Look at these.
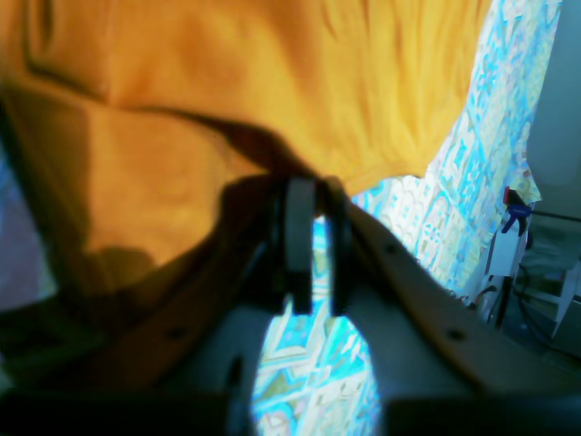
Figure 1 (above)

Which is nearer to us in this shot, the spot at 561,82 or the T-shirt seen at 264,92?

T-shirt seen at 264,92

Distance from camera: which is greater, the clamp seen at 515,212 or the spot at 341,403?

clamp seen at 515,212

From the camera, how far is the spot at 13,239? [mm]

77

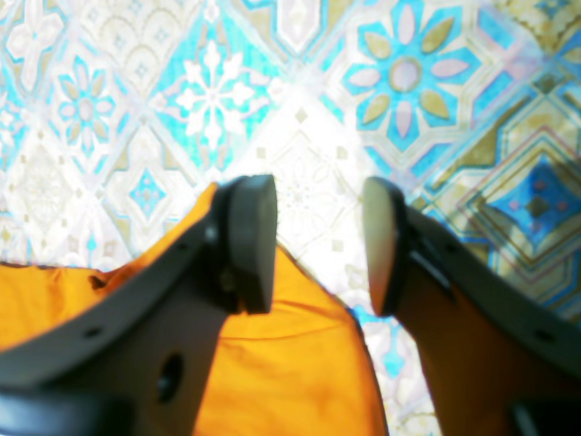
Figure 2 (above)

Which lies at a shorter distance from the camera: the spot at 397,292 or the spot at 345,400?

spot at 397,292

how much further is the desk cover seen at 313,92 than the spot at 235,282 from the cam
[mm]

102

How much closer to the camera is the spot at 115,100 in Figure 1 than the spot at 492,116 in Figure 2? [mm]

75

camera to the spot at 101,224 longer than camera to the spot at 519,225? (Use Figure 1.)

No.

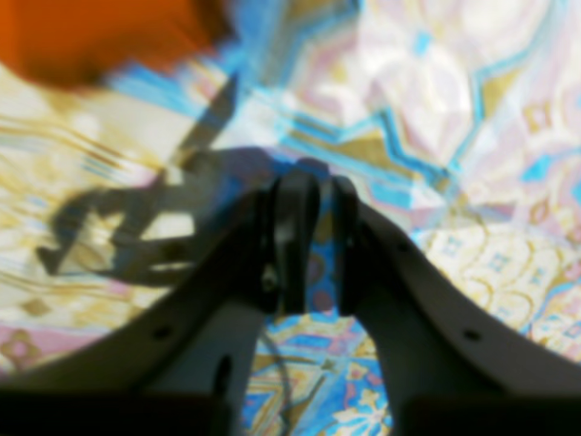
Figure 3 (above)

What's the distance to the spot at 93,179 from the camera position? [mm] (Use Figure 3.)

102

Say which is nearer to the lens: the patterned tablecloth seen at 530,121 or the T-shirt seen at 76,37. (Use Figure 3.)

T-shirt

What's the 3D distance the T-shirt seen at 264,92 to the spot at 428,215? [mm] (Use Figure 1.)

245

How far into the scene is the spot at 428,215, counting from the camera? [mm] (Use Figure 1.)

300

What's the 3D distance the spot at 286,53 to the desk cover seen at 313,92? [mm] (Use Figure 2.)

30

